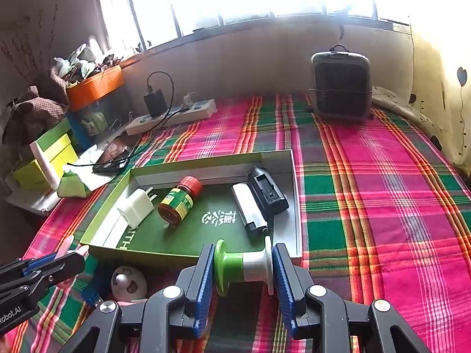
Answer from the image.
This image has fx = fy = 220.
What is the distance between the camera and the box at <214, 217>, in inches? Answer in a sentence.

The range from the camera to the box at <214, 217> is 9.5 inches.

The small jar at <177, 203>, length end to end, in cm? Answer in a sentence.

Taking its longest dimension, the small jar at <177, 203> measures about 6.1 centimeters.

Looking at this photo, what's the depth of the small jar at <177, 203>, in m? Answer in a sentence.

The estimated depth of the small jar at <177, 203> from the camera is 0.229 meters.

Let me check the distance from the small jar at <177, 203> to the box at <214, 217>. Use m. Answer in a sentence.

The 3D distance between the small jar at <177, 203> and the box at <214, 217> comes to 0.045 meters.

